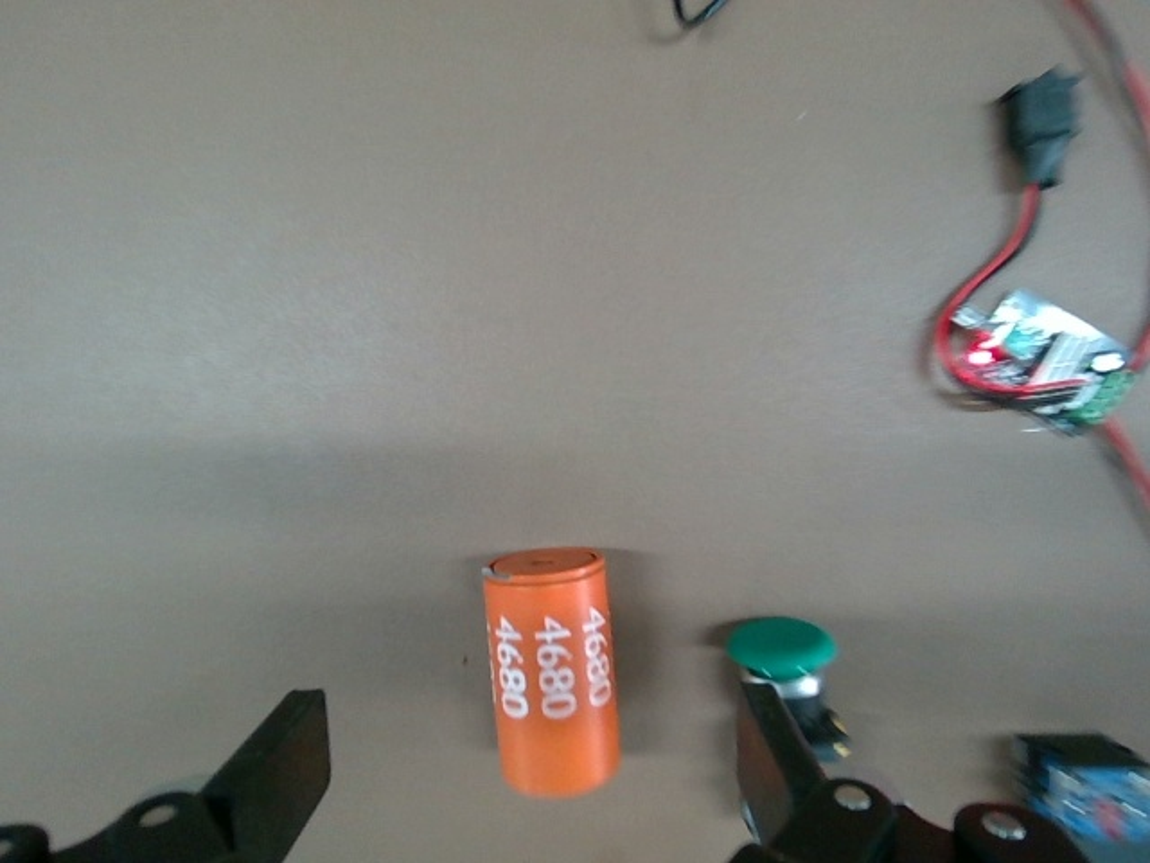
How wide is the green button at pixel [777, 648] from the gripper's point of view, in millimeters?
39 millimeters

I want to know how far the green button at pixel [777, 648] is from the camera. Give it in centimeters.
25.1 centimeters

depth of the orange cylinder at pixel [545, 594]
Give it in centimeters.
24.2 centimeters

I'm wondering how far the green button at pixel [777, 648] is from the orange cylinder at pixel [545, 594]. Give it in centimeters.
8.7 centimeters

